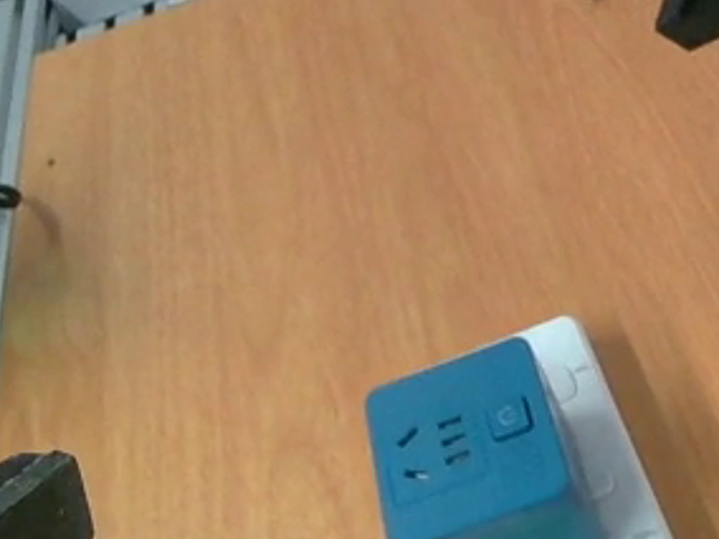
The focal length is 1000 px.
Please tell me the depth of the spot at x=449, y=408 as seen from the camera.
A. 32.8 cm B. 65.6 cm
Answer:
A.
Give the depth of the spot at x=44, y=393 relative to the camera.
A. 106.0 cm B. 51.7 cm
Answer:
B.
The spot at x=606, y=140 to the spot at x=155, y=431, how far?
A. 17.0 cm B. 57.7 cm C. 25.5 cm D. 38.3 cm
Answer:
C.
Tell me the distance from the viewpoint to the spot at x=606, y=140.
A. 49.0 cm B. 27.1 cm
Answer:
A.
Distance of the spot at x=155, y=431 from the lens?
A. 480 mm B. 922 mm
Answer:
A.
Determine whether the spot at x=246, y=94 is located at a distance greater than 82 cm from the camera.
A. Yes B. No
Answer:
B.
